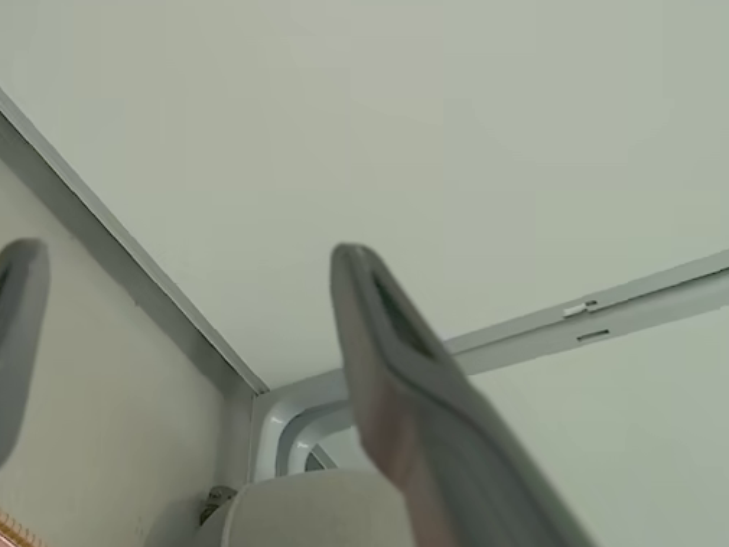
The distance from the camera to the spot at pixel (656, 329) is 36 inches.
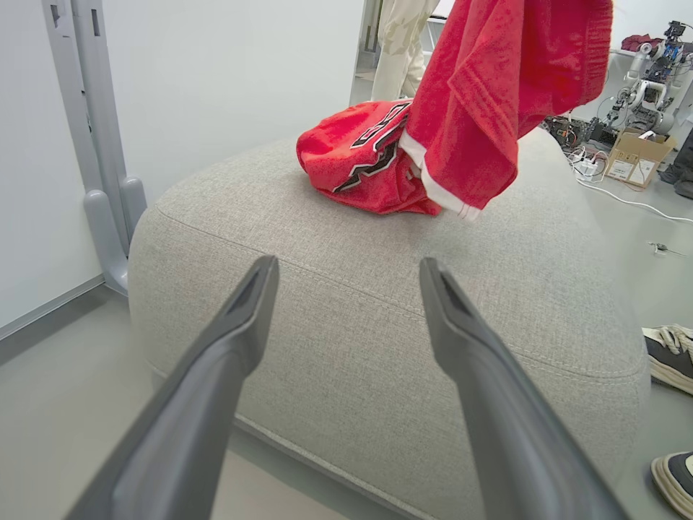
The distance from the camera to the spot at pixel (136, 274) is 15 inches.
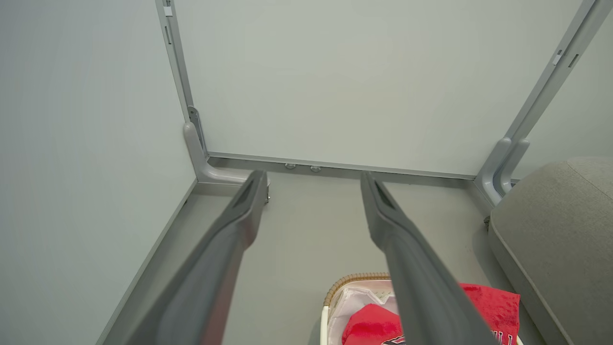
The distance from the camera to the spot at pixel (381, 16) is 21 inches.
